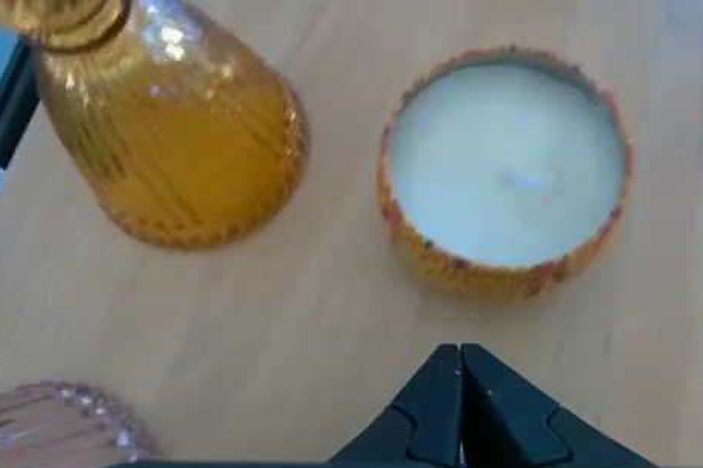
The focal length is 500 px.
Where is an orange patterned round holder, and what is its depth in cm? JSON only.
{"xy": [505, 162], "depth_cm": 11.8}
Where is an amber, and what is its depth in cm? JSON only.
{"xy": [177, 116], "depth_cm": 11.3}
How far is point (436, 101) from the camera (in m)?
0.123
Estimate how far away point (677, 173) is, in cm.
30.4
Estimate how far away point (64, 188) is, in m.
0.155
